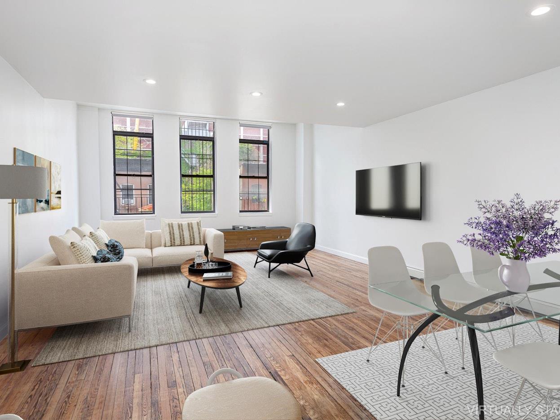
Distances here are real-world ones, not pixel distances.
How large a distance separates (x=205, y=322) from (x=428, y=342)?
2089mm

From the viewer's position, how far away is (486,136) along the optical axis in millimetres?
3886

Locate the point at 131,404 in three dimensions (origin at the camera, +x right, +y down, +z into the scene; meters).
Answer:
(-0.91, 1.20, 1.98)

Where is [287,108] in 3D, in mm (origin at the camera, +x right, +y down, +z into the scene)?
(110, -1458, 4642)

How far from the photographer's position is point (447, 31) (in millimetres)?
2485

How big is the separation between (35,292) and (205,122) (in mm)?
5469

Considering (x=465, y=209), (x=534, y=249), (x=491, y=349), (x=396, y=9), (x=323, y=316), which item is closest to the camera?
(x=534, y=249)

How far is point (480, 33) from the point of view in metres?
2.52

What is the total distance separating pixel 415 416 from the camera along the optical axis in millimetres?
1879

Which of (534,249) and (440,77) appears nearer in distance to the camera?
(534,249)

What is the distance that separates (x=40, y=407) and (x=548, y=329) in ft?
13.7

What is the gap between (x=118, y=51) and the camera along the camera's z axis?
281cm

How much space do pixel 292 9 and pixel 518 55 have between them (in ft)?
7.28

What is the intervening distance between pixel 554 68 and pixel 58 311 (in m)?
5.20

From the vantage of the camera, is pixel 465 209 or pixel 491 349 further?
pixel 465 209

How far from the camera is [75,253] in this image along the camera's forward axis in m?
3.07

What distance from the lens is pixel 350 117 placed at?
5.20 m

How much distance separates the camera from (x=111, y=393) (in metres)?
2.09

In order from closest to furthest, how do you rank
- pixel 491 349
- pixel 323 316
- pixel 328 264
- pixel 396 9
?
1. pixel 396 9
2. pixel 491 349
3. pixel 323 316
4. pixel 328 264

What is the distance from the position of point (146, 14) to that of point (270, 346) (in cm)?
274

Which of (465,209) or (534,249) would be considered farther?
(465,209)

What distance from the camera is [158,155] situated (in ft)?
22.9

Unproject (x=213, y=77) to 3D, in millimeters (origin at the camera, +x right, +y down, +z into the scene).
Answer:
(-706, -1410, 3409)
